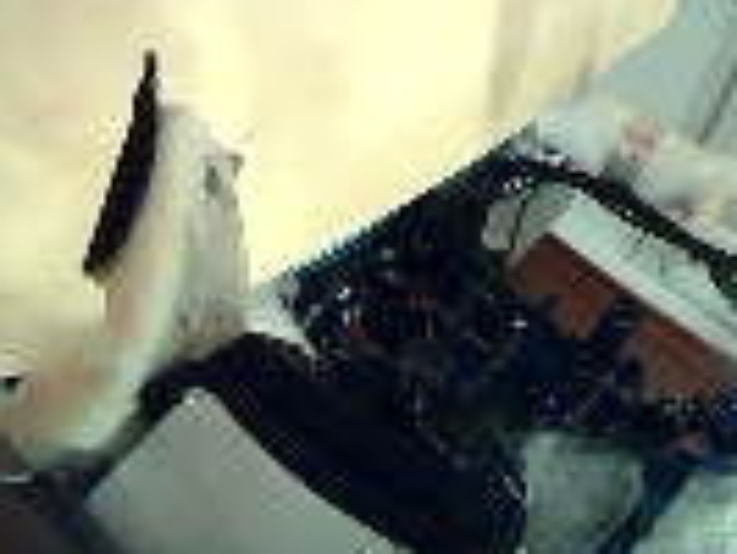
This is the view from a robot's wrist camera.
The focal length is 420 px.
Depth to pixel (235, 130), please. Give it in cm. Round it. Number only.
21

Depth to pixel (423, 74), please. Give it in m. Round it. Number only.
0.25

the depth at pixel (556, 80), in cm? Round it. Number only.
39

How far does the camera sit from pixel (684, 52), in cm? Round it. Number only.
89

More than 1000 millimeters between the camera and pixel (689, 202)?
Nope

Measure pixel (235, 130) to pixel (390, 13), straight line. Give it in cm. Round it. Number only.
10

